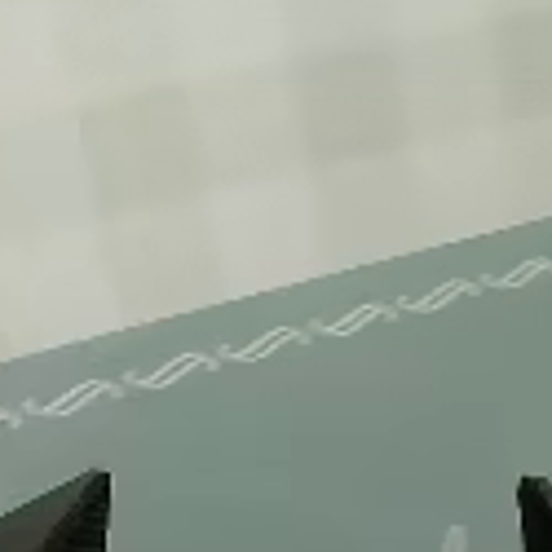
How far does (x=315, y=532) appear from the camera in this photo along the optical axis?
1.292ft

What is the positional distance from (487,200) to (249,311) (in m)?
0.104

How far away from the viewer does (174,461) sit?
38.2 cm

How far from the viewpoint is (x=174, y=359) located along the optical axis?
38.4 centimetres

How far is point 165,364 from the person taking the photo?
0.383 metres

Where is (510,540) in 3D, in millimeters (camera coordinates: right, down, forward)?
(93, 106, 413)

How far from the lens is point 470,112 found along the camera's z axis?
16.20 inches

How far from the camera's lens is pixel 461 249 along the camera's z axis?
41.1 centimetres

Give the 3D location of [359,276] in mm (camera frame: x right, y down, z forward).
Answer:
(32, 0, 401)

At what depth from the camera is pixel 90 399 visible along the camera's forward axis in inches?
14.81

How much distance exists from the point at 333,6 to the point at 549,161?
10.4 centimetres

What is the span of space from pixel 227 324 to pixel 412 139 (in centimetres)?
10.0

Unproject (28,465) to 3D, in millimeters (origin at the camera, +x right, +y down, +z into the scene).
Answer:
(-86, 66, 370)

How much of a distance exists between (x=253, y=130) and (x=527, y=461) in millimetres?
169

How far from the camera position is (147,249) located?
1.254 ft

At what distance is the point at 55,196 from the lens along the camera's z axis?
375 millimetres

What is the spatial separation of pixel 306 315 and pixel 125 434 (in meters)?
0.079

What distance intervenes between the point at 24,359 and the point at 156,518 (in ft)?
0.241

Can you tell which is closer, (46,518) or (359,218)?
(46,518)

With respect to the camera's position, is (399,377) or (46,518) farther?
(399,377)

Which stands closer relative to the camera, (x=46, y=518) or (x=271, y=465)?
(x=46, y=518)
